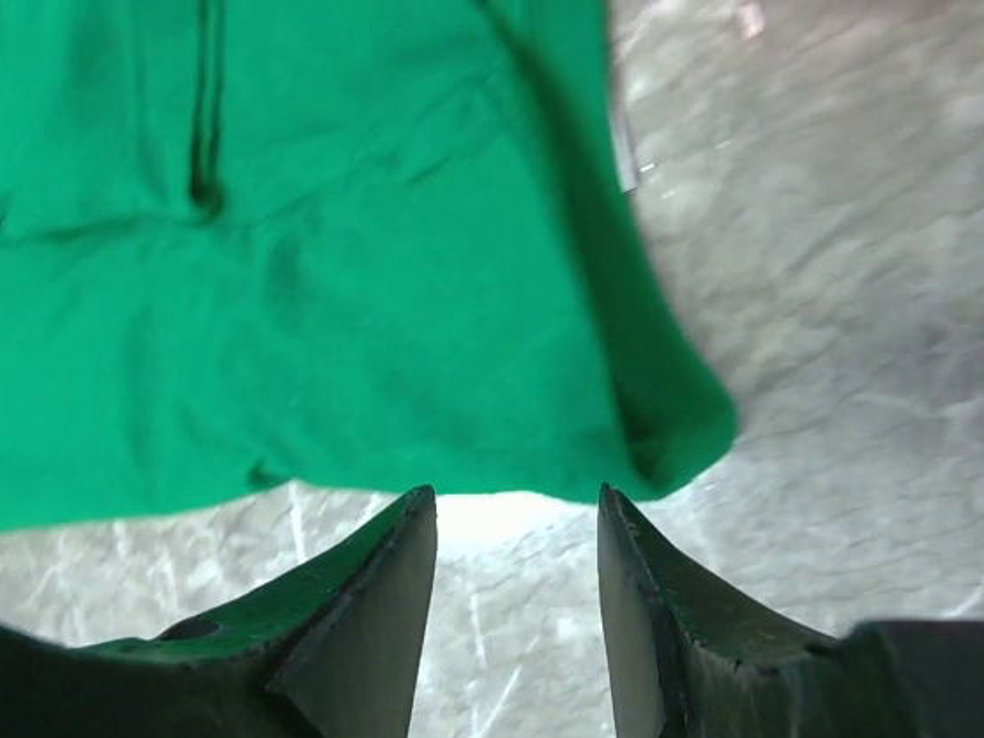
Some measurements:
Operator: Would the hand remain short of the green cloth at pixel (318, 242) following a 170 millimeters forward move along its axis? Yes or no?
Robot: no
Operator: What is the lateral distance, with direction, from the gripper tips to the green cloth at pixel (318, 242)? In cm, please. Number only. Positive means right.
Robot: -6.5
